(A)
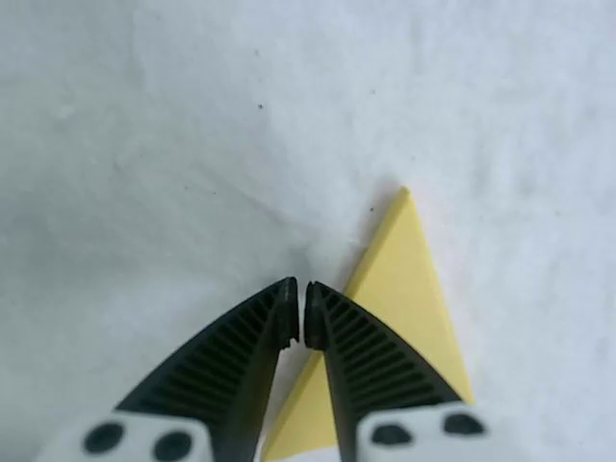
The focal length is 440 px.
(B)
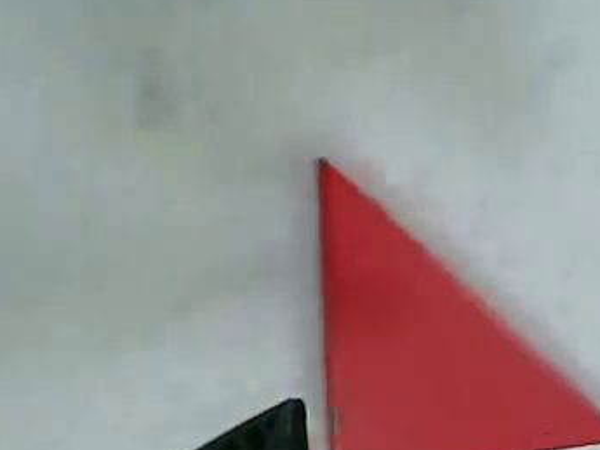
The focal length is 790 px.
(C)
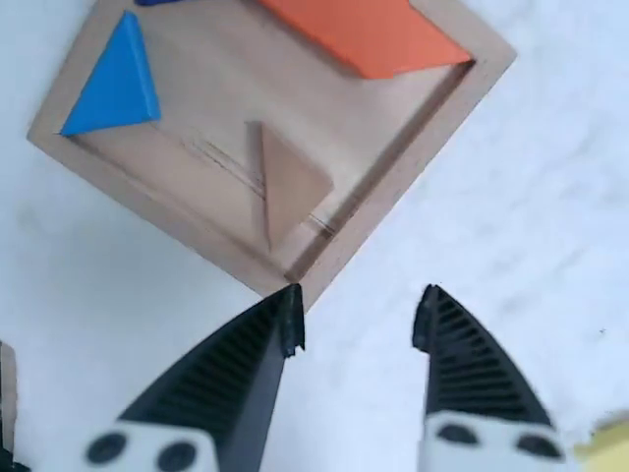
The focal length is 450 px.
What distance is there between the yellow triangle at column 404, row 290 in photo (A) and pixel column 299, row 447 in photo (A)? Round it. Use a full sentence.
The Euclidean distance from the yellow triangle at column 404, row 290 in photo (A) to pixel column 299, row 447 in photo (A) measures 0.06 metres.
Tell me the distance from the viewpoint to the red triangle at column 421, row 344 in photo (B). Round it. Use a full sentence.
The red triangle at column 421, row 344 in photo (B) is at a depth of 0.18 metres.
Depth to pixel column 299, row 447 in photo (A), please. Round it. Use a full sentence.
Pixel column 299, row 447 in photo (A) is at a depth of 0.14 metres.
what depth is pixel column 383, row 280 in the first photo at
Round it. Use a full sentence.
Pixel column 383, row 280 in the first photo is at a depth of 0.12 metres.
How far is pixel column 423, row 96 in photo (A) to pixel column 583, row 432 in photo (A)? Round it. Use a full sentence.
Between pixel column 423, row 96 in photo (A) and pixel column 583, row 432 in photo (A), the distance is 0.13 metres.
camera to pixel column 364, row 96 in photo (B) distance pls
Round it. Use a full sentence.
The distance between the lens and pixel column 364, row 96 in photo (B) is 0.17 metres.
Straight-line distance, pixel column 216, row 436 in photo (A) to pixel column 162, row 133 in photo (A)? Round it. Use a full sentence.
The distance separating pixel column 216, row 436 in photo (A) and pixel column 162, row 133 in photo (A) is roughly 0.08 metres.
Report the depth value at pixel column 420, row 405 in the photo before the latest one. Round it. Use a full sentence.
The estimated depth of pixel column 420, row 405 in the photo before the latest one from the camera is 0.19 metres.
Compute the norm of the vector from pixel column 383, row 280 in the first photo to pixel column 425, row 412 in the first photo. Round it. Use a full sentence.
A string stretched from pixel column 383, row 280 in the first photo to pixel column 425, row 412 in the first photo would measure 0.05 metres.
